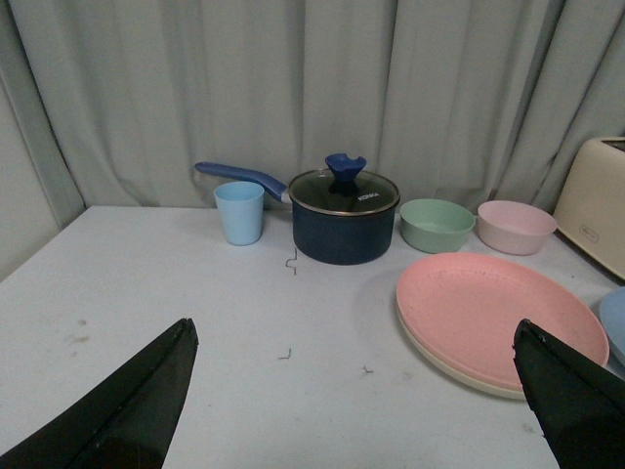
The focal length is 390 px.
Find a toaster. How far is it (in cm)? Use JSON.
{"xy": [589, 214], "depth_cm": 59.5}
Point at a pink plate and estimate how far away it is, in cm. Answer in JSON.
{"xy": [463, 302], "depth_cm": 49.6}
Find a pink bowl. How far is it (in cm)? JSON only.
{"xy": [504, 232], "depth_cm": 59.4}
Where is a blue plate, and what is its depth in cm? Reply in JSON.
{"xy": [612, 303], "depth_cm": 49.6}
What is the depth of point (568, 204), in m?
0.638
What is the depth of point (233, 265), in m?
0.574
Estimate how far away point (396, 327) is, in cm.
46.5
